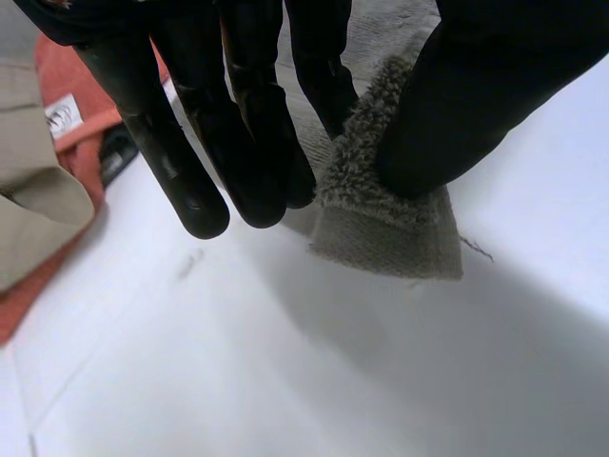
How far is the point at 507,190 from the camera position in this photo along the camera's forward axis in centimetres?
20.0

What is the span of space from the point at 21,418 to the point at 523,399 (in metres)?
0.364

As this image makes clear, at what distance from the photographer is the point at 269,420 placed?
0.212 m

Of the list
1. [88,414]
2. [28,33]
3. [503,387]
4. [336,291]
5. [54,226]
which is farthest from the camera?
[28,33]

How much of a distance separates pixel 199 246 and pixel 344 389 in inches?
6.03

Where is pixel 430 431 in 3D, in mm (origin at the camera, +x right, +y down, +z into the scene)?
(60, 95, 176)

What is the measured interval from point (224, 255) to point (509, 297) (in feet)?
0.595

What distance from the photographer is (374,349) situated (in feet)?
0.656

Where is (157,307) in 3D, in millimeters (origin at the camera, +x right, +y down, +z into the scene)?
(-112, 58, 282)

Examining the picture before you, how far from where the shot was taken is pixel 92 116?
34.9 centimetres

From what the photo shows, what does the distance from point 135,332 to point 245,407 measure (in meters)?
0.115

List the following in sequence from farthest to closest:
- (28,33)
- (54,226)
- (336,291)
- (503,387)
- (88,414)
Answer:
(28,33)
(54,226)
(88,414)
(336,291)
(503,387)

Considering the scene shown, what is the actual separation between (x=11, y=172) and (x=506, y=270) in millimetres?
371

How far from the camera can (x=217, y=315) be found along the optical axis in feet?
0.837

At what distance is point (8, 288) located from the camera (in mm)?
342

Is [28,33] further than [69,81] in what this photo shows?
Yes

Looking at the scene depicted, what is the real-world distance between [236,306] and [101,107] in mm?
245

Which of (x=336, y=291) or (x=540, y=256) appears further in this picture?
(x=336, y=291)

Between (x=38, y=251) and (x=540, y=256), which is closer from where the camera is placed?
(x=540, y=256)

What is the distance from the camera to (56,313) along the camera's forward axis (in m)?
0.332

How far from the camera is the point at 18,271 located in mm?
332

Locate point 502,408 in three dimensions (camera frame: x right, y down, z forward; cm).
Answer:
(9.0, 8.1, 16.8)

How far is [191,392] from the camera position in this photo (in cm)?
24.3
